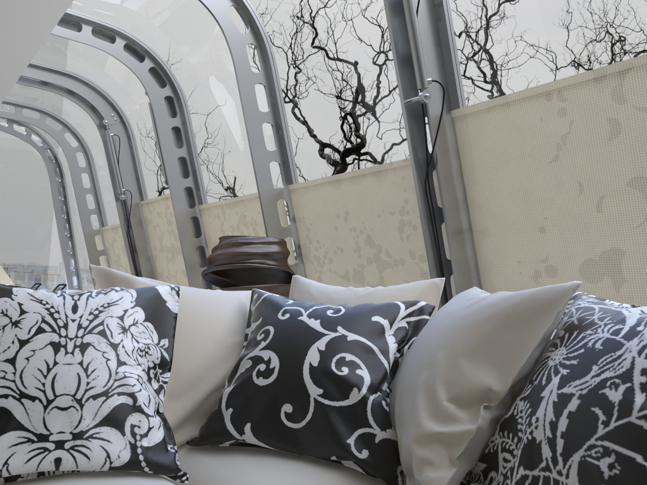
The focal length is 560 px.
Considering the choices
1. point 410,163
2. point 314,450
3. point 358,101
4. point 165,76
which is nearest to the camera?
point 314,450

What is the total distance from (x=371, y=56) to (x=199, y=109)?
2.30 metres

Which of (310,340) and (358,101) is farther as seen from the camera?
(358,101)

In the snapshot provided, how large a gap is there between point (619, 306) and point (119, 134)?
627 centimetres

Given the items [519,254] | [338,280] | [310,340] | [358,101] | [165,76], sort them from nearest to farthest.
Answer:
[310,340], [519,254], [358,101], [338,280], [165,76]

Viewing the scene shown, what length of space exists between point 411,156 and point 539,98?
69cm

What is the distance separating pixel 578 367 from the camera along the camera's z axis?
1045mm

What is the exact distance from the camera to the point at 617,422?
0.91 metres

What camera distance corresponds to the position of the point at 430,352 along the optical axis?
1330mm

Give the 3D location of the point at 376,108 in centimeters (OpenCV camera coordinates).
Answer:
(34, -85, 353)

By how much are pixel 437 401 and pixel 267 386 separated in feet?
1.48

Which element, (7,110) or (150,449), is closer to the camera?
(150,449)

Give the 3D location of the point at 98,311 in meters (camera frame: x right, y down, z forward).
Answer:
(-0.55, 0.17, 1.37)

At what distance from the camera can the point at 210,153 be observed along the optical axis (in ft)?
17.3

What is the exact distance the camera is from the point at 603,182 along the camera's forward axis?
2487 millimetres

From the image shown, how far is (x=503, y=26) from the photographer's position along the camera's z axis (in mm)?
2774

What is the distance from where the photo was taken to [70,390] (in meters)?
1.22

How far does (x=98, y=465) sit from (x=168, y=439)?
0.18 meters

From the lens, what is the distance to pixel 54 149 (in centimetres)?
877

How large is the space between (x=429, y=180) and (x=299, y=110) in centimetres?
147

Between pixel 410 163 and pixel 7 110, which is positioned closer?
pixel 410 163

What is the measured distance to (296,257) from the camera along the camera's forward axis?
4391mm

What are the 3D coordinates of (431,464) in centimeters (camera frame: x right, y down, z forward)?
(22, 46, 115)
